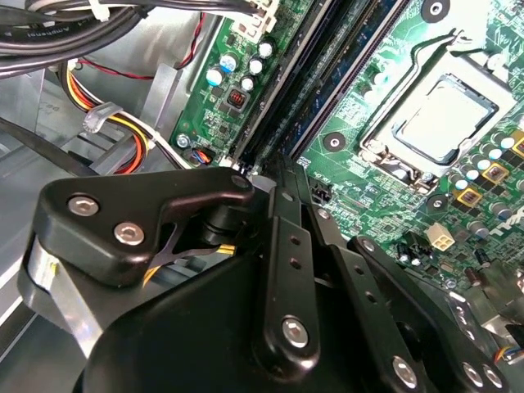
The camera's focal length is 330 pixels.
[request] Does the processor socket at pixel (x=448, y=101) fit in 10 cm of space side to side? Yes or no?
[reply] yes
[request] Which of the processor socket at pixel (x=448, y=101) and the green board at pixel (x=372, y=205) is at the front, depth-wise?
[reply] processor socket
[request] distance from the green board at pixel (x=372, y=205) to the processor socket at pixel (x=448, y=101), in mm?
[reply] 70
